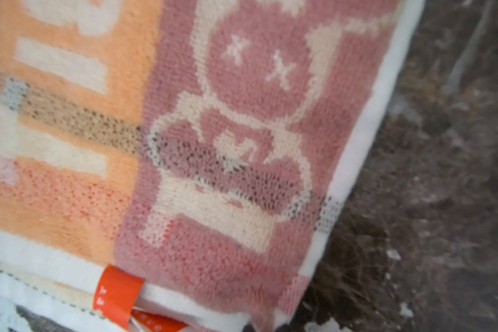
Can the hand, opened 3 cm, get around the orange tag located at (119, 287)? Yes or no?
Answer:
Yes
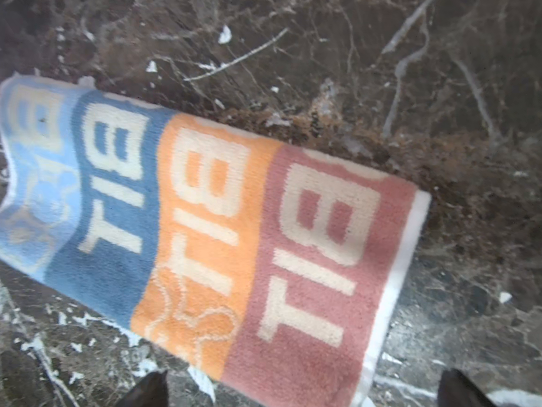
Can the hand, opened 5.1 cm, get around the towel? Yes or no?
Answer:
No
